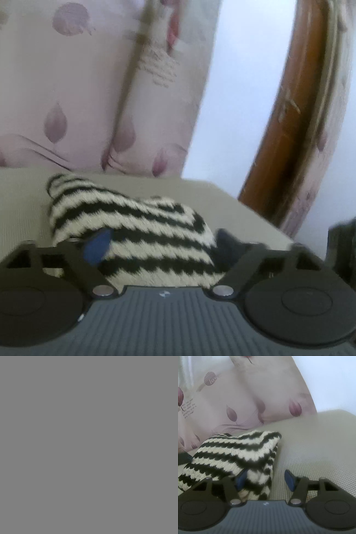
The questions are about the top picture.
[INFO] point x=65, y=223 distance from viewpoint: 17.9 cm
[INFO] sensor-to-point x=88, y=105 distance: 38.3 cm
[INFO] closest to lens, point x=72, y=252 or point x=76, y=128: Point x=72, y=252
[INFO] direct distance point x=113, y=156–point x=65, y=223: 30.1 cm
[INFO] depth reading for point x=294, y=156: 111.5 cm
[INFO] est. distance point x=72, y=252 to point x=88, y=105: 38.4 cm
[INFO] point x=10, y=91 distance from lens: 25.8 cm
